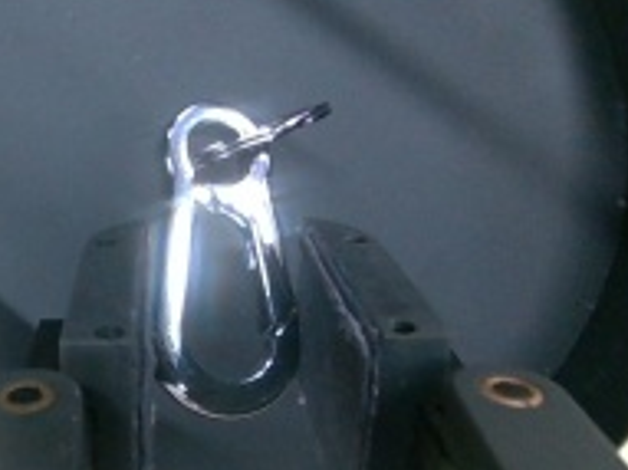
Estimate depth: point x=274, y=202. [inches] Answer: 5.9 inches
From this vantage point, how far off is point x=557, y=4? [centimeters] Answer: 16.1 centimeters
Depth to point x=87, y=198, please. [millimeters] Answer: 147 millimeters
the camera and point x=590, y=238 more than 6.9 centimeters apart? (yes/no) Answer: Yes
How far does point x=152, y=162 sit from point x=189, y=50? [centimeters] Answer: 2.5 centimeters
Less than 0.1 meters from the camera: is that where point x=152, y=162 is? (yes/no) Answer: No
